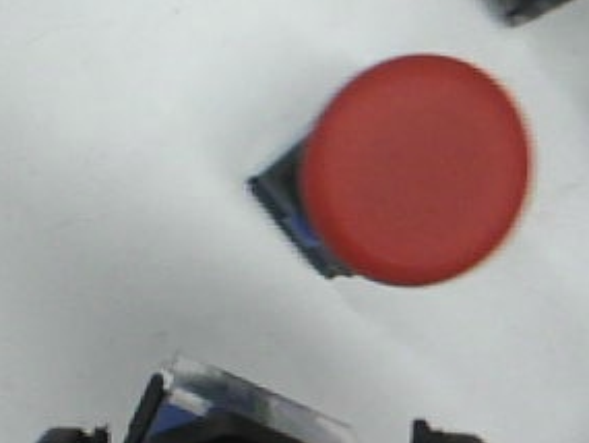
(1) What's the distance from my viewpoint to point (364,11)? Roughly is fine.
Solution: 23cm.
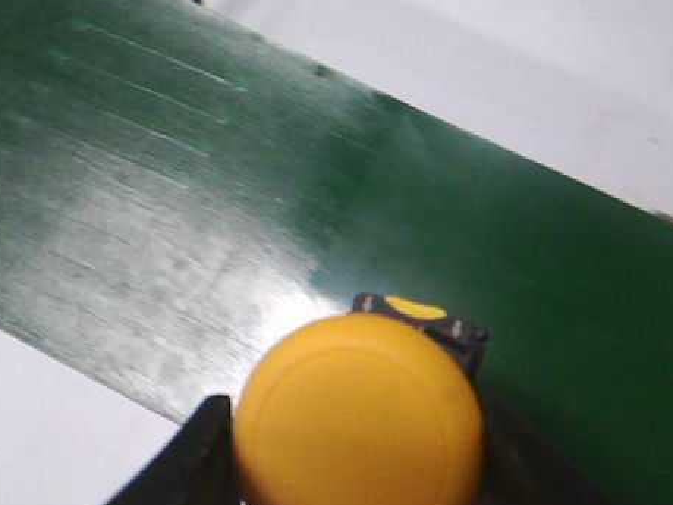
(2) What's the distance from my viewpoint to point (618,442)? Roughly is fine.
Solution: 25cm.
